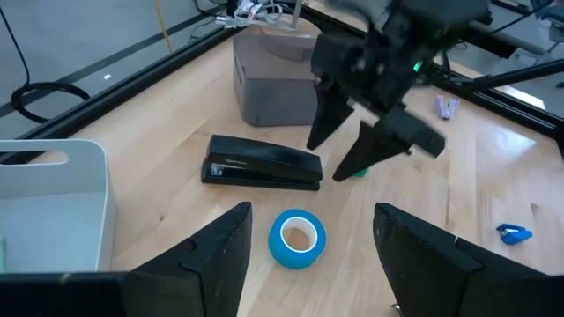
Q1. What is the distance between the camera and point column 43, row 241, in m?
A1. Maybe 0.275 m.

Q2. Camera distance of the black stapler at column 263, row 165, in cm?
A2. The black stapler at column 263, row 165 sits about 34.4 cm away.

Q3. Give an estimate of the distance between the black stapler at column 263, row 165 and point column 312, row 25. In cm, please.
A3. ~43.9 cm

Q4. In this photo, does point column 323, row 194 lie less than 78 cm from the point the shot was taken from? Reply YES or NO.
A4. YES

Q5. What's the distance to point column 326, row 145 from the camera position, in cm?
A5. I'd say 45.3 cm.

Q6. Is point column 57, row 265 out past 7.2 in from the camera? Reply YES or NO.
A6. YES

